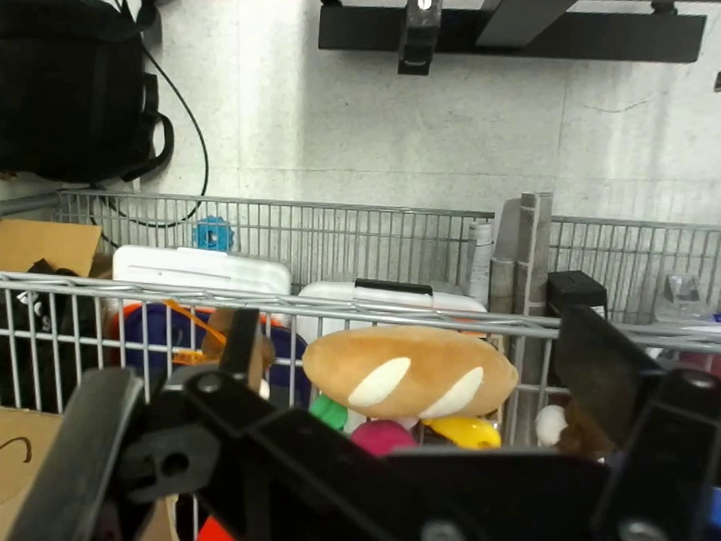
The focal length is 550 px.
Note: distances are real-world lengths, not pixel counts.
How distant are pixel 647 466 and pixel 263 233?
1.029m

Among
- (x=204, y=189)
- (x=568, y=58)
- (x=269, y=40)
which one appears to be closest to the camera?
(x=568, y=58)

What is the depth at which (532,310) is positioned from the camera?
945 mm

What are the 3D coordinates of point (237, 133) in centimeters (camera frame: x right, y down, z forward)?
(-25.1, -28.0, 110.8)

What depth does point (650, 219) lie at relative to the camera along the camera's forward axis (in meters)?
1.081

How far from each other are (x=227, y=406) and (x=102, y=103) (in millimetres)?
986

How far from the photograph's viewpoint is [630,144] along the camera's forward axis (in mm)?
1054

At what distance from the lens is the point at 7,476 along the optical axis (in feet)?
1.181

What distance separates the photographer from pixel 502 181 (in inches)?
42.90

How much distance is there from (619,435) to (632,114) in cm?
105.0

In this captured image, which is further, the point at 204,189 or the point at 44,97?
the point at 204,189

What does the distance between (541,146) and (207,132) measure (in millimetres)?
655

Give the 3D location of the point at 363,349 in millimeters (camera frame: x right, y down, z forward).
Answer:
(2, 51, 362)

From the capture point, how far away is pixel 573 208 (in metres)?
1.090

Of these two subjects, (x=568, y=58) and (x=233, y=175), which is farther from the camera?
(x=233, y=175)

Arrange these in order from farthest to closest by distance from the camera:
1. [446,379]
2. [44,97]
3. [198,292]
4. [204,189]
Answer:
[204,189] > [44,97] > [198,292] > [446,379]

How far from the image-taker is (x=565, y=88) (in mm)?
1041

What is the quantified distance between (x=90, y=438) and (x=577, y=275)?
36.67 inches

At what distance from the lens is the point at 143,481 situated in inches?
4.25

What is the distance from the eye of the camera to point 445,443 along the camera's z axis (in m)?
0.389

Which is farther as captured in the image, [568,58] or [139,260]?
[568,58]

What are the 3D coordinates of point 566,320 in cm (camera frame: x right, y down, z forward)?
(5.9, 1.4, 16.3)

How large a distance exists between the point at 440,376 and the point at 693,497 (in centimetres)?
26.9
